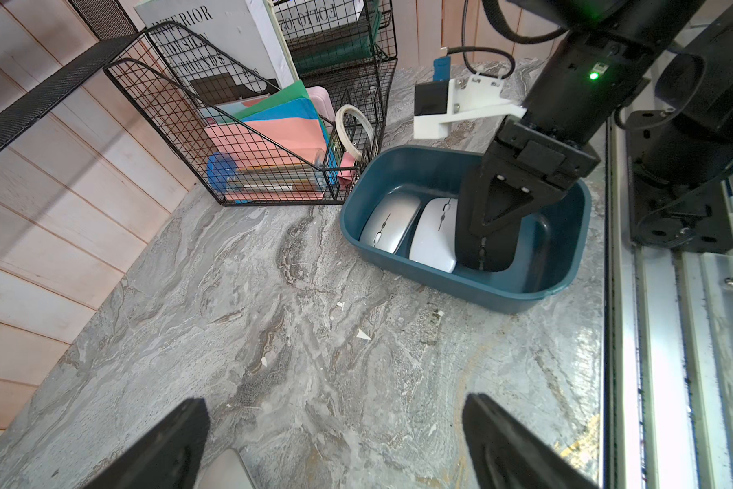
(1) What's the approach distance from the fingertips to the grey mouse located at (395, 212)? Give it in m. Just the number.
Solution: 0.290
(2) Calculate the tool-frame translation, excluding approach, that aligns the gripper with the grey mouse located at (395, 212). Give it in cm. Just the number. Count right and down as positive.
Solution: (+8.1, +3.8)
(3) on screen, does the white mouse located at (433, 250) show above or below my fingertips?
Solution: above
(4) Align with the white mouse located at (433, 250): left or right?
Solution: right
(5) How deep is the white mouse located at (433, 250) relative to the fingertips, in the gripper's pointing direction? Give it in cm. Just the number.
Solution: 23.1
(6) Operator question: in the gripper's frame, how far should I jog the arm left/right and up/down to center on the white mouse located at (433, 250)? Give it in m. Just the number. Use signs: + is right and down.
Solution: (+0.118, +0.061)
